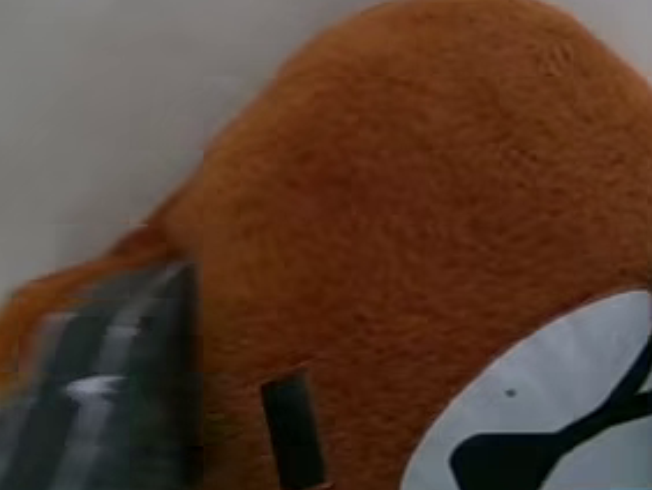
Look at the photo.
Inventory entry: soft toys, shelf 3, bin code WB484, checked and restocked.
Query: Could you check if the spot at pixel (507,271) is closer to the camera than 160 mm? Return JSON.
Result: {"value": true}
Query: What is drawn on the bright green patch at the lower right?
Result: The patch is white, not green; it has black markings.
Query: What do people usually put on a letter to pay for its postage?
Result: A stamp
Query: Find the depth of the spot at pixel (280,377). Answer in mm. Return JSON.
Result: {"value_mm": 91}
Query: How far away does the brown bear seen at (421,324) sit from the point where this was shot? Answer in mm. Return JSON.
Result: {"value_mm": 91}
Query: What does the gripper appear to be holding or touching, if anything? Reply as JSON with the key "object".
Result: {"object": "brown plush toy"}
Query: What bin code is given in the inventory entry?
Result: The bin code is WB484.
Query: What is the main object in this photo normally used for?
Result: It is normally used for cuddling and playing.
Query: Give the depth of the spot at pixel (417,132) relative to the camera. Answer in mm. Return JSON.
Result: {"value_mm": 93}
